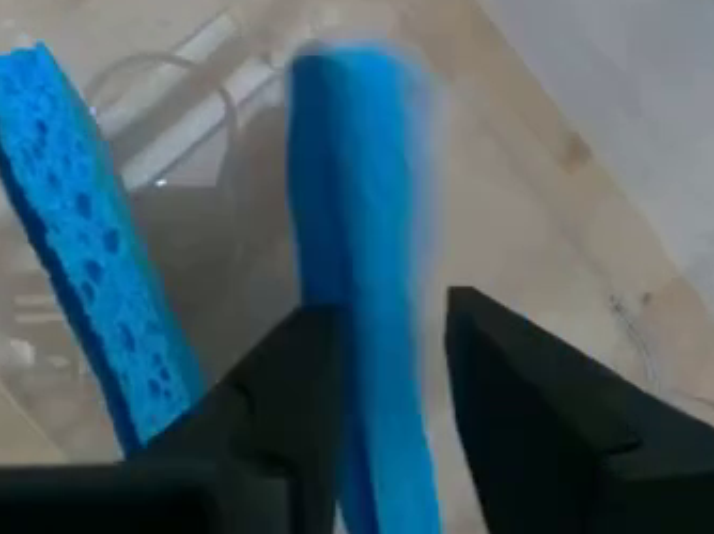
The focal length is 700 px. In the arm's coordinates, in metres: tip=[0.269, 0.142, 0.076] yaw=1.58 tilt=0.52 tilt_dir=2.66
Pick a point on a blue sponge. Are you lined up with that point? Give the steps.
Blue sponge: pixel (41, 133)
Where the gripper would land: (384, 311)
Gap right in the picture ≈ -0.055 m
Gap up in the picture ≈ 0.031 m
Picture right, in the arm's axes = (cos(yaw), sin(yaw)) = (cos(1.58), sin(1.58)) = (-0.009, 1.000)
Picture up, in the arm's axes = (-sin(yaw), cos(yaw)) = (-1.000, -0.009)
Move = gap right * picture right + gap up * picture up = -0.055 * (-0.009, 1.000) + 0.031 * (-1.000, -0.009) = (-0.031, -0.055) m
New position = tip + move = (0.269, 0.142) + (-0.031, -0.055) = (0.238, 0.087) m
Distance to move = sqrt((-0.031)^2 + (-0.055)^2) = 0.063 m
Lined up (within 0.02 m)? 0.063 >= 0.02, so no
